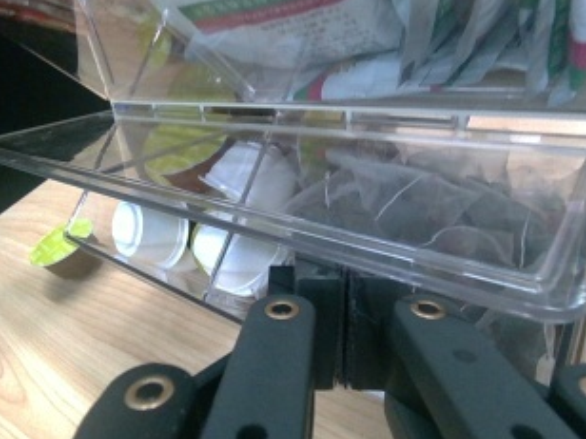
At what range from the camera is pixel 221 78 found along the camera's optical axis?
0.184 m

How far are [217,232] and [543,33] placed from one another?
0.519 ft

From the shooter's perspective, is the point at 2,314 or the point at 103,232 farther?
the point at 2,314

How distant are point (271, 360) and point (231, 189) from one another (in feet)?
0.484

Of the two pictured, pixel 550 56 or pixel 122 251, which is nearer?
pixel 550 56

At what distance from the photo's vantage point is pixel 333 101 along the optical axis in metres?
0.151

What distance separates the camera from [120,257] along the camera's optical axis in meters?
0.226

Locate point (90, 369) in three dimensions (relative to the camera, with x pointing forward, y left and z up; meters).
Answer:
(0.271, 0.133, -0.099)

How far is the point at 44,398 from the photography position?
26.4 cm

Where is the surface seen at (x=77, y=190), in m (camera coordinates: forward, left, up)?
(0.484, 0.253, 0.034)

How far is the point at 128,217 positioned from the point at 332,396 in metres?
0.154

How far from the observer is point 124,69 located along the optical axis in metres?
0.217

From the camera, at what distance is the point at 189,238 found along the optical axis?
0.863 ft

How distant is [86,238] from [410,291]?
0.724 ft

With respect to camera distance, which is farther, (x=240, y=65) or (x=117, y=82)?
(x=117, y=82)

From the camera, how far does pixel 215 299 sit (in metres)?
0.177

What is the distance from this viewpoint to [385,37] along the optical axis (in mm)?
126

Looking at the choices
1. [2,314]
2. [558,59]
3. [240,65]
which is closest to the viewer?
[558,59]

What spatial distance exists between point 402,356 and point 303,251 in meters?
0.031

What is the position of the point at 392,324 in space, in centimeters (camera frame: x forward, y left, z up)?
(7.2, -1.7, -1.8)

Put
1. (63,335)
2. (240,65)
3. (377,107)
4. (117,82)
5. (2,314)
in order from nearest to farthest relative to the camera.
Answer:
(377,107), (240,65), (117,82), (63,335), (2,314)

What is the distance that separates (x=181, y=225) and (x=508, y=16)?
205mm

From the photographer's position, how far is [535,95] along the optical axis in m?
0.112
